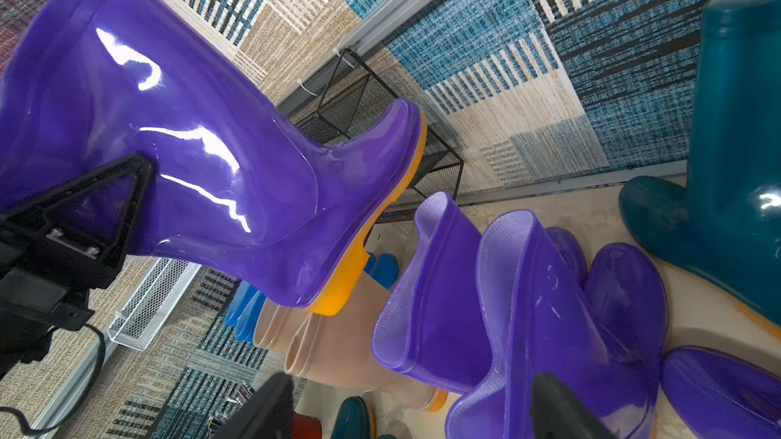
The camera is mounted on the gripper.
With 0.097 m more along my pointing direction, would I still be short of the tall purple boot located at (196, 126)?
Yes.
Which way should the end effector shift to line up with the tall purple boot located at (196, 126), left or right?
Left.
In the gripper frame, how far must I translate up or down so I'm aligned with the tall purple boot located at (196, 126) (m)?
0.032 m up.
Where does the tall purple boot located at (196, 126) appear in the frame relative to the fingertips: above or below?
Above.
